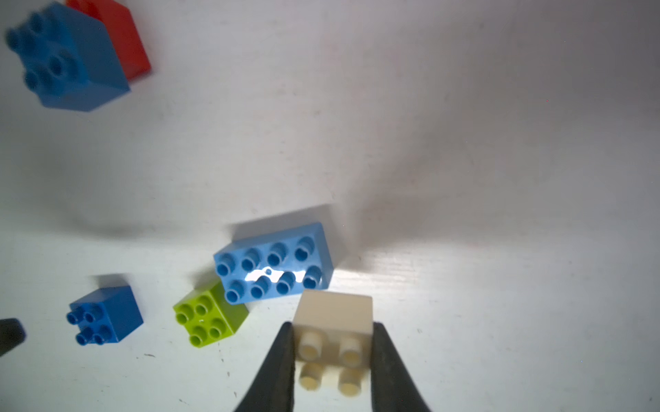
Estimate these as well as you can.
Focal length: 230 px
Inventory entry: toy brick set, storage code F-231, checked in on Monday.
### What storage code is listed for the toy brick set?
F-231

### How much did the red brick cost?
Can't tell from the photo.

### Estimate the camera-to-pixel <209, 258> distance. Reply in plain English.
Measured from the camera, pixel <209, 258> is 0.158 metres away.

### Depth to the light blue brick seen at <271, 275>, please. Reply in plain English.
The distance from the camera to the light blue brick seen at <271, 275> is 0.132 metres.

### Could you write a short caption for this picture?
A gripper and a handful of colourful toy bricks on a pale surface.

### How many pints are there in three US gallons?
There are 24 US pints in three US gallons.

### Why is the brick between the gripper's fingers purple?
It isn't purple; the brick between the fingers is a beige or cream colour.

